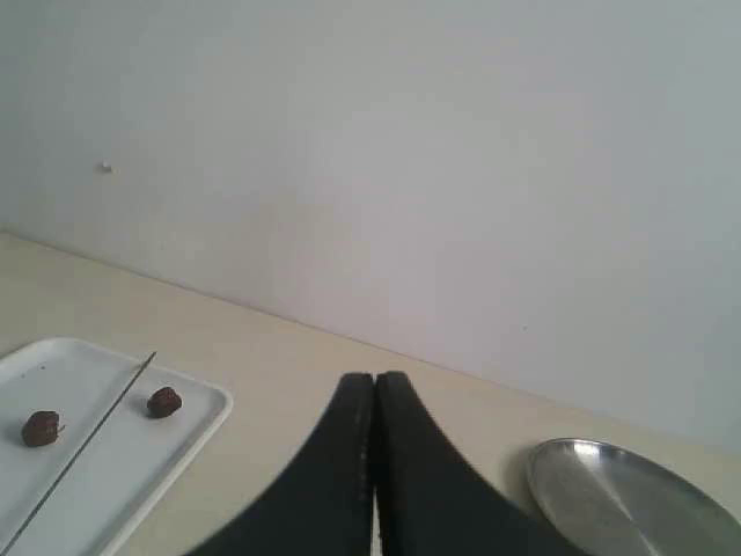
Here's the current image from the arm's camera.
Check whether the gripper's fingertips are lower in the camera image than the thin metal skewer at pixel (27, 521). No.
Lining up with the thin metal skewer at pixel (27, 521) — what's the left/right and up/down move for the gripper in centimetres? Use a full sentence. Getting the TCP in line with the thin metal skewer at pixel (27, 521) takes 21.0 centimetres to the left and 20.3 centimetres down.
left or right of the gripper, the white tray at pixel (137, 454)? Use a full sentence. To bring the tool in line with the white tray at pixel (137, 454), nudge it left.
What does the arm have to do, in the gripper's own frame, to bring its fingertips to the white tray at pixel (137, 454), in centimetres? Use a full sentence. Go 17.2 centimetres to the left, 21.6 centimetres down and 25.4 centimetres forward.
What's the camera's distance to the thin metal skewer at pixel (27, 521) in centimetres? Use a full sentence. The estimated depth of the thin metal skewer at pixel (27, 521) from the camera is 35.4 centimetres.
